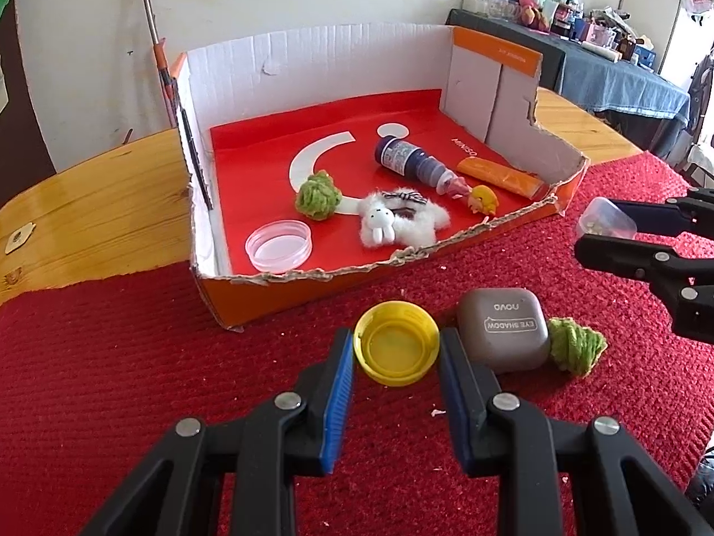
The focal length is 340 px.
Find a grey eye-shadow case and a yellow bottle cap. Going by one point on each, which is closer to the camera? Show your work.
Grey eye-shadow case: pixel (504, 331), depth ≈ 16.6 cm
Yellow bottle cap: pixel (396, 351), depth ≈ 12.0 cm
Compare the depths: 12.0 < 16.6
Closer: yellow bottle cap
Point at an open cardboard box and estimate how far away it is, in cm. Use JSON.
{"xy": [296, 286], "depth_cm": 15.9}
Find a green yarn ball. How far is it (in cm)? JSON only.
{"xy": [575, 346], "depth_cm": 15.2}
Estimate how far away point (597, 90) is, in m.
0.931
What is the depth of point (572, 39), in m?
1.159
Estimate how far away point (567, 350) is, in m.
0.156
